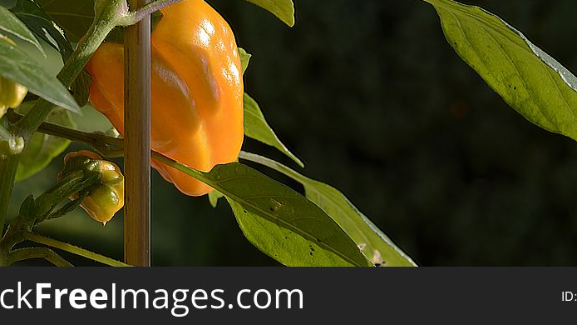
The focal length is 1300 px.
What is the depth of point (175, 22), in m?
0.347
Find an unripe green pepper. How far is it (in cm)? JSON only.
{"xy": [101, 191], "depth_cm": 33.4}
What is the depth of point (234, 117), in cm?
35.8
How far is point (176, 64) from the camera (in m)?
0.345
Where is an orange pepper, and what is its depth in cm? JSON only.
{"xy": [183, 90], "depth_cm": 34.7}
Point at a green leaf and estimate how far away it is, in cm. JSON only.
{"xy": [278, 217], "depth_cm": 33.7}
